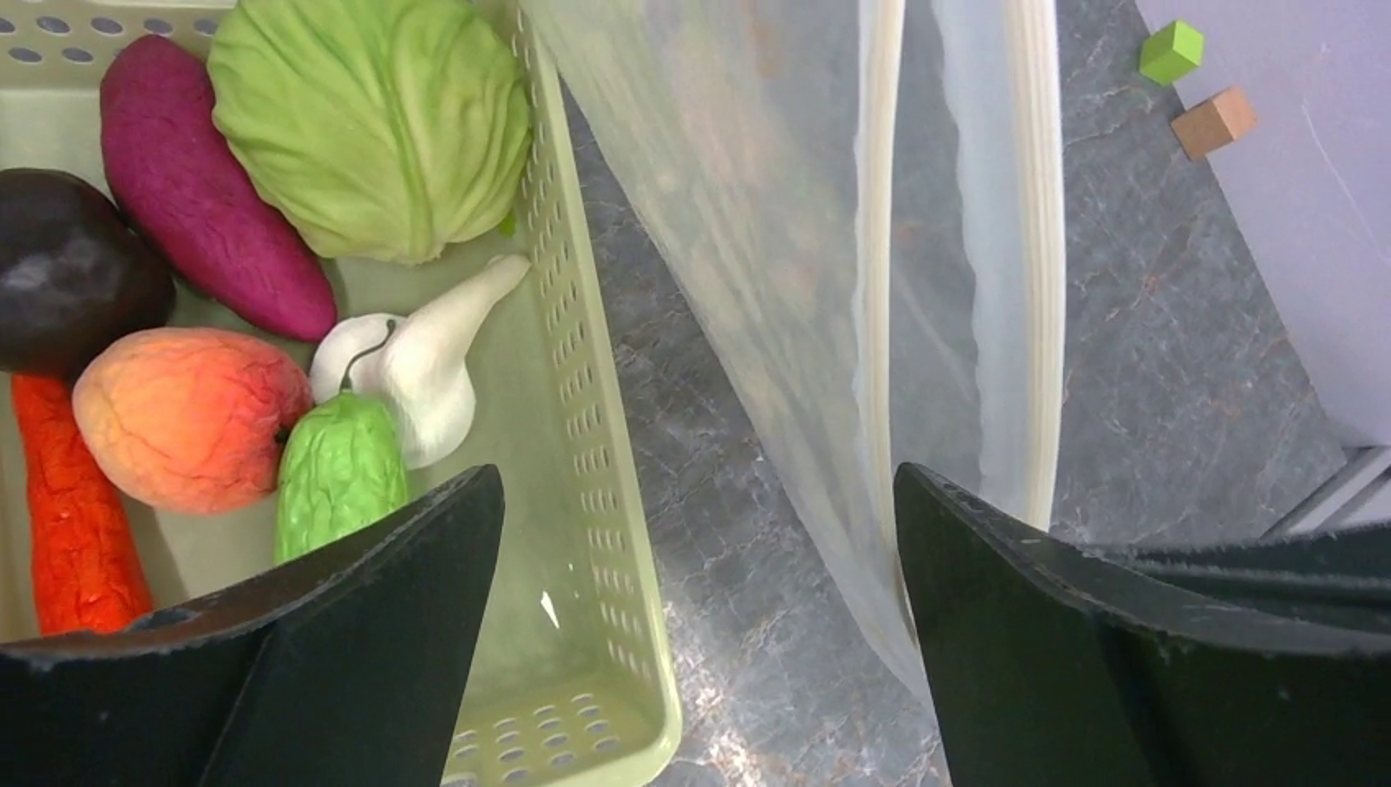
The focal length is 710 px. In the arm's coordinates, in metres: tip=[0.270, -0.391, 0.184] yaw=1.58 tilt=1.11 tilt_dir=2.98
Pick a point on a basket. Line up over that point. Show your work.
Basket: at (571, 712)
Spot straight below the gripper: (600, 504)
Error right in the picture: about -0.004 m
Error up in the picture: about -0.075 m
Picture right, in the arm's axes = (cos(yaw), sin(yaw)) = (cos(1.58), sin(1.58)) = (-0.009, 1.000)
Picture up, in the arm's axes = (-sin(yaw), cos(yaw)) = (-1.000, -0.009)
Move = error right * picture right + error up * picture up = -0.004 * (-0.009, 1.000) + (-0.075) * (-1.000, -0.009) = (0.075, -0.003) m
New position = tip + move = (0.270, -0.391) + (0.075, -0.003) = (0.345, -0.394) m
Distance to move = sqrt(0.075^2 + (-0.003)^2) = 0.075 m
Lined up before moving (within 0.02 m)? 0.075 >= 0.02, so no
